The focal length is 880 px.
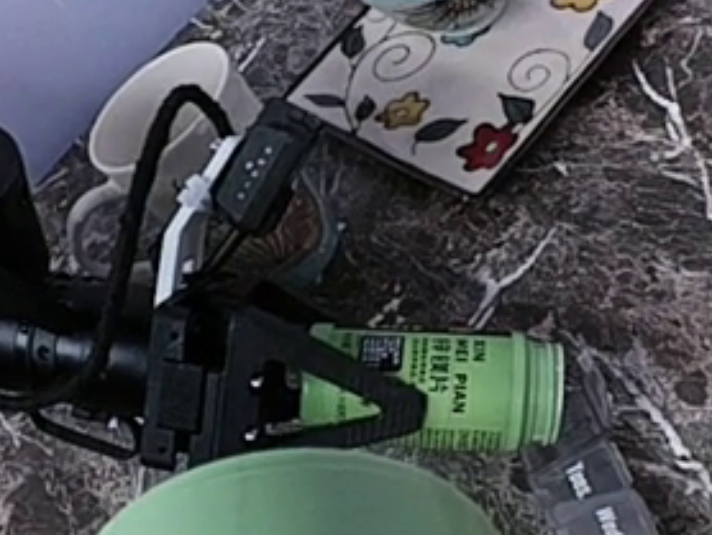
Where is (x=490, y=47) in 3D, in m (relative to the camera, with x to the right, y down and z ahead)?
(0.088, -0.142, 0.553)

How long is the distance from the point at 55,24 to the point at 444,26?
1.345ft

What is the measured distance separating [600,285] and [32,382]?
27.0 centimetres

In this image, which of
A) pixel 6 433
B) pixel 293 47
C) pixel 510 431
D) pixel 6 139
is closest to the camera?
pixel 6 139

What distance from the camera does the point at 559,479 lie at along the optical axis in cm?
35.9

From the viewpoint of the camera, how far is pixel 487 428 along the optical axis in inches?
13.20

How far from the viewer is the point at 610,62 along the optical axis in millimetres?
506

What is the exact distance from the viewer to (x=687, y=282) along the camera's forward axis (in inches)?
15.80

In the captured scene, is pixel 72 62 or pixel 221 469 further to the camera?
pixel 72 62

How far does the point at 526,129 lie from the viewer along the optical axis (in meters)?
0.491

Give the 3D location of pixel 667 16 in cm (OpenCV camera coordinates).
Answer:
(19.5, -15.3, 50.7)

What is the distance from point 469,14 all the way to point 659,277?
21.9 cm

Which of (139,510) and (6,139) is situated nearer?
(139,510)

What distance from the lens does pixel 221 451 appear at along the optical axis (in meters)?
0.317

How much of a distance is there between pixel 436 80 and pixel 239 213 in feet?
0.873

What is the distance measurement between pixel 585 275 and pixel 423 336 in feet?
0.407

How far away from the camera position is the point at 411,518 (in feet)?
0.271

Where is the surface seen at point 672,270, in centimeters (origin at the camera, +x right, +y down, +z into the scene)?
(15.4, 0.2, 41.0)

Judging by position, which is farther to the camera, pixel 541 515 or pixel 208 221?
pixel 541 515

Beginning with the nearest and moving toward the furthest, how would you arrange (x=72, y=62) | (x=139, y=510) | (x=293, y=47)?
(x=139, y=510) → (x=293, y=47) → (x=72, y=62)

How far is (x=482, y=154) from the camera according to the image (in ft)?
1.645

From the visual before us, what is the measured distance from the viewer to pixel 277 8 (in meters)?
0.732

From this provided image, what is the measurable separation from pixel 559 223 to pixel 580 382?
97 mm
